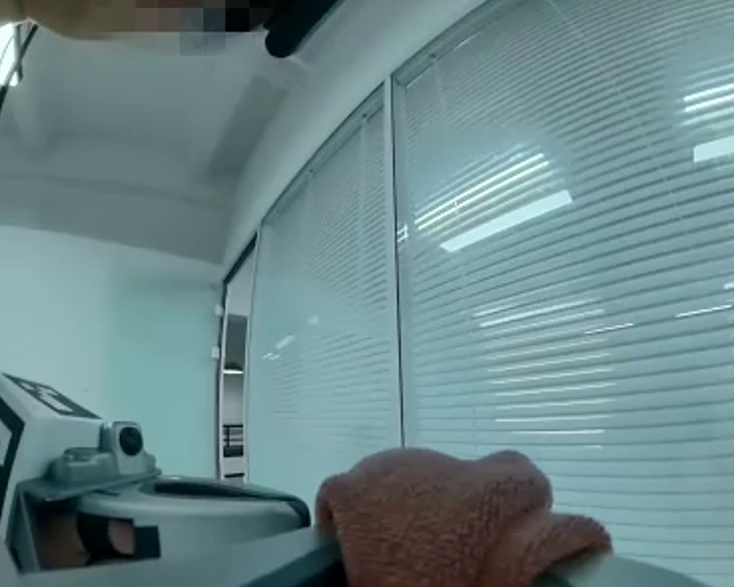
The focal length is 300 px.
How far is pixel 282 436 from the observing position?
3.416ft

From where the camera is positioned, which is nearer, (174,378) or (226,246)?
(174,378)

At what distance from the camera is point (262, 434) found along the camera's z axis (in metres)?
1.187

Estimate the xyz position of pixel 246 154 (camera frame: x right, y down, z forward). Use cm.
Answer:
(-106.2, -124.0, 262.1)

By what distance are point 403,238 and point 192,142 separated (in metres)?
2.524

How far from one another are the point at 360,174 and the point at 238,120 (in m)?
1.981

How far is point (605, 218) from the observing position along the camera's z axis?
0.389 meters

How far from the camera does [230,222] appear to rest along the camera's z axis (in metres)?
2.555

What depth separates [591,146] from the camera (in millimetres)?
430

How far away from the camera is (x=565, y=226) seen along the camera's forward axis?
17.33 inches

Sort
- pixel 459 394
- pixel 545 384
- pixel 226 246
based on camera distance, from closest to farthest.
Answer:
1. pixel 545 384
2. pixel 459 394
3. pixel 226 246

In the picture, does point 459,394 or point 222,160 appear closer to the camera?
point 459,394

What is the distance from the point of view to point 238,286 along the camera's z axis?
243.6 cm

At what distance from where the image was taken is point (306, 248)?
1201 millimetres

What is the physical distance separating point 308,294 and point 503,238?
73.2cm

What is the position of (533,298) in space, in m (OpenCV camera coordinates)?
(0.272, -0.001, 0.455)

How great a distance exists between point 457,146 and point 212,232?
234.5cm

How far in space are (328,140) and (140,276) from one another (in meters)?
1.776

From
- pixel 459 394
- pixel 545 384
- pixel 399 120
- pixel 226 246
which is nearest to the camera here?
pixel 545 384

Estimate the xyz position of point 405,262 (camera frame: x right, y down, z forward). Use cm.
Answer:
(9.0, -7.4, 71.6)

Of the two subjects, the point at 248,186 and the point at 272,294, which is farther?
the point at 248,186

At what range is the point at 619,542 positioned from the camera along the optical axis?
9.07 inches

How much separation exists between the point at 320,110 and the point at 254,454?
1635mm
